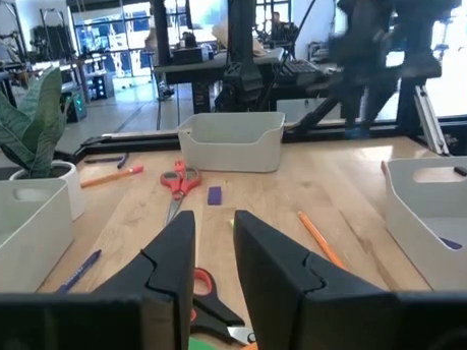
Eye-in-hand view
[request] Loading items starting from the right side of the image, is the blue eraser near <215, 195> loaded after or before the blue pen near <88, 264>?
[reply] before
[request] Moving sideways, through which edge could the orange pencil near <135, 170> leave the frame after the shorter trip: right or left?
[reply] left
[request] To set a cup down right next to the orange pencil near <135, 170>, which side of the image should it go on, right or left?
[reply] left
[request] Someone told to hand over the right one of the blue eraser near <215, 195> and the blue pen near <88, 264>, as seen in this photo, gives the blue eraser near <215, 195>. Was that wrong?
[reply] no
